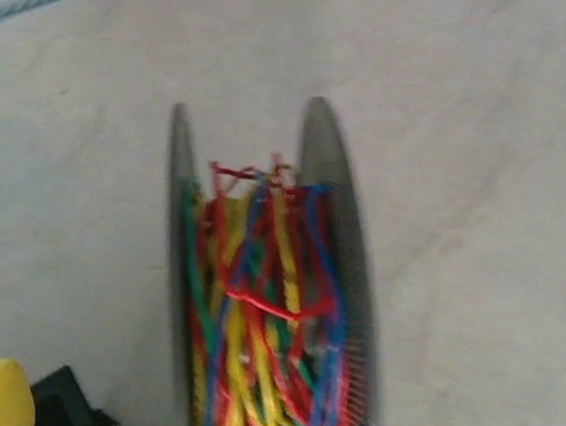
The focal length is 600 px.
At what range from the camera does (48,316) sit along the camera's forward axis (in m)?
0.39

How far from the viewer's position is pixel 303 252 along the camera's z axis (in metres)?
0.25

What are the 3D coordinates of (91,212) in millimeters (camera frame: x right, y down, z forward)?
(-131, -1, 423)

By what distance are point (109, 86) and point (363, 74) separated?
0.665 feet

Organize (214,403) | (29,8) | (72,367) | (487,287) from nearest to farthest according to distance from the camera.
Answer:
(214,403), (72,367), (487,287), (29,8)

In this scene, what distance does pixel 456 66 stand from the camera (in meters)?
0.50

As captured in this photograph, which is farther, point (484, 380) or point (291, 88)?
point (291, 88)

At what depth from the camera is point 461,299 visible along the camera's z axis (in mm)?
409

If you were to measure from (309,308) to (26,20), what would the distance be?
1.275 ft

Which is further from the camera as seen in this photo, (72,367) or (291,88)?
(291,88)

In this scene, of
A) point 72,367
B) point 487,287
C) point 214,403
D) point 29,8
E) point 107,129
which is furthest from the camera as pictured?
point 29,8

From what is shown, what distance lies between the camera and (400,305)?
15.94 inches

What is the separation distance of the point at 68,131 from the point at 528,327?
1.166 ft

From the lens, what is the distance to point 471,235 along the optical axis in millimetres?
430

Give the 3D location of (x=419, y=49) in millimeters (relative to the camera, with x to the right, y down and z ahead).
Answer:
(119, -141, 504)

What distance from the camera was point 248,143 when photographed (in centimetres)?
45.3

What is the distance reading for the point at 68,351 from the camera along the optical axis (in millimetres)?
383

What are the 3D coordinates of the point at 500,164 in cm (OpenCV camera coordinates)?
(17.0, -3.7, 45.7)

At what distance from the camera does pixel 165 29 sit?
0.50 m

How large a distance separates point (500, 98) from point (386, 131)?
0.354 ft

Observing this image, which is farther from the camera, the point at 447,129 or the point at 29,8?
the point at 29,8

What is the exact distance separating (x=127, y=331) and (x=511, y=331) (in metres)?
0.25

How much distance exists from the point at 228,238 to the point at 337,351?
6.1 cm
